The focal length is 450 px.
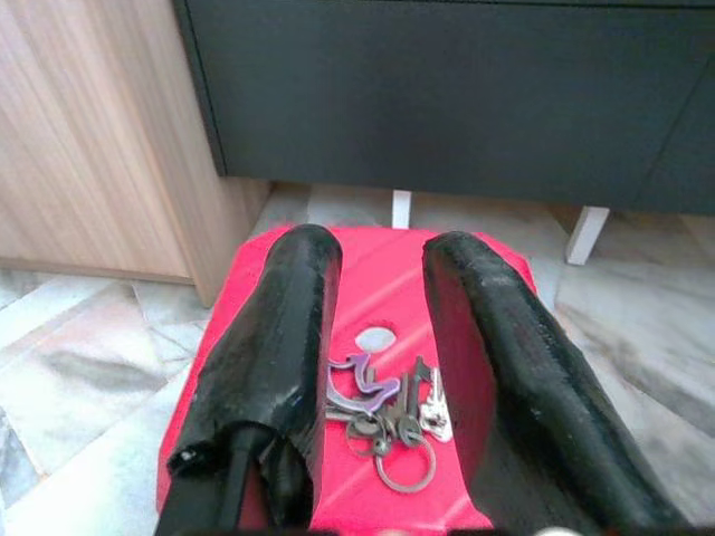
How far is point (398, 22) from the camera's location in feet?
2.129

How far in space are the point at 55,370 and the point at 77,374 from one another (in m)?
0.045

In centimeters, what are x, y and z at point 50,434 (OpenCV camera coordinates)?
(-49.6, 28.4, 73.3)

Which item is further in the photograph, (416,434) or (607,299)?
(607,299)

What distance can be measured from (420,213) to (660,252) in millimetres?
553

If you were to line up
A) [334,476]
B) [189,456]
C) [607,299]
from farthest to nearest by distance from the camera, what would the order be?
[607,299]
[334,476]
[189,456]

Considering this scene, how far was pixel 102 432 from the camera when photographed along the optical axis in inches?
28.92

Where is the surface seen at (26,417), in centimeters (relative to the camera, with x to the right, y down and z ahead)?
(-55.3, 26.3, 75.6)

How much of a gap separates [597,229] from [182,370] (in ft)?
2.798

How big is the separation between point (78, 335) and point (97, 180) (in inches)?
13.15

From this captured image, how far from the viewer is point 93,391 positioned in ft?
2.589

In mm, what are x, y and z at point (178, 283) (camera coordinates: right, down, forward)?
(-365, 46, 926)

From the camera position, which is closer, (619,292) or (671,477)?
(671,477)

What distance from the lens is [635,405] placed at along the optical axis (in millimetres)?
761

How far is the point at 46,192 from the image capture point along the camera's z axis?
76.7 cm

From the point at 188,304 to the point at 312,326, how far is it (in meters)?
0.930

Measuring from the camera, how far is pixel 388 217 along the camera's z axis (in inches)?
44.28

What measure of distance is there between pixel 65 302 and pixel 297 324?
1.061 metres

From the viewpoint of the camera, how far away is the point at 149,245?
2.677 ft

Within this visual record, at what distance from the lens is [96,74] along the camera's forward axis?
0.599 metres

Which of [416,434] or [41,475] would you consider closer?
[416,434]

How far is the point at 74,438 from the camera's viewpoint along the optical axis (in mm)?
729

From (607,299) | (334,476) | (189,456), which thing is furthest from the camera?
(607,299)
